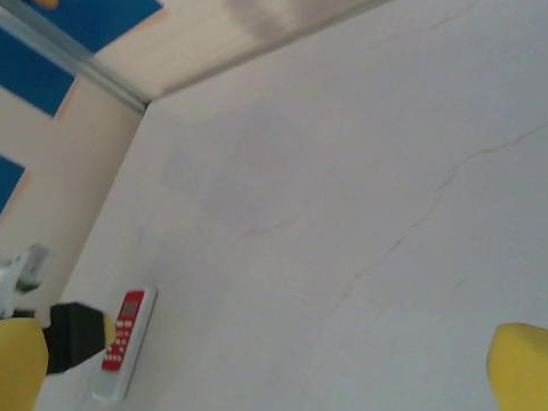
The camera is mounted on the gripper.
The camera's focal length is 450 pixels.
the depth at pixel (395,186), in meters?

About 0.394 m.

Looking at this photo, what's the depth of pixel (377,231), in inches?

About 15.2 in.

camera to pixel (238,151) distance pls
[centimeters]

About 58.7 cm.

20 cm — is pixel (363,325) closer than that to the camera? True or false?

False.

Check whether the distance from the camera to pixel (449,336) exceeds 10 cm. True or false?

True.

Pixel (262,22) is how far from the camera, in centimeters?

About 65.6 cm.

